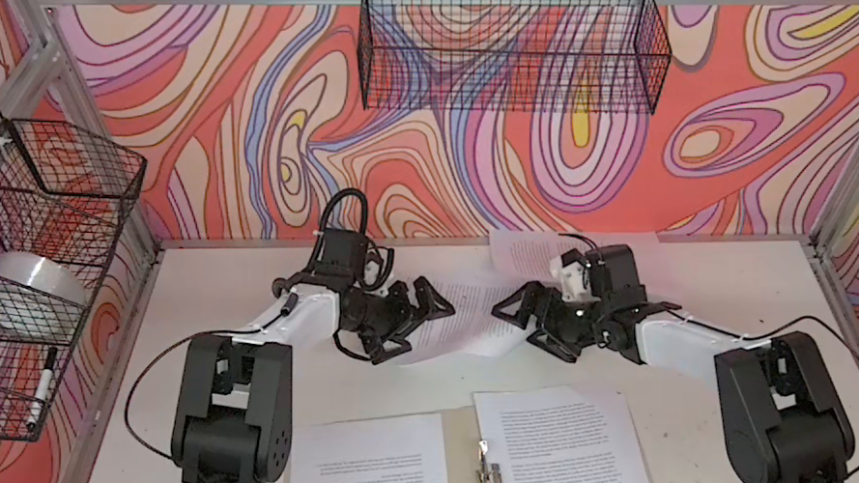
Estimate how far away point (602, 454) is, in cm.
97.3
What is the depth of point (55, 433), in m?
0.992
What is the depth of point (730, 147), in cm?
115.3
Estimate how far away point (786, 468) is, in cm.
61.3
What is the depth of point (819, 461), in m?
0.621
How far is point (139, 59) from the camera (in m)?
1.003
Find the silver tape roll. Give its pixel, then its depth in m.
(18, 293), 0.708 m
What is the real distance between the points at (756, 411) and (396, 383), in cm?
57.2
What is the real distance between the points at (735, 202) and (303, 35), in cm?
77.2
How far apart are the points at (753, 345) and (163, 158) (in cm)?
92.9
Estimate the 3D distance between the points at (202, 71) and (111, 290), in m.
0.394
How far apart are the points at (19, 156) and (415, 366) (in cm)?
57.7
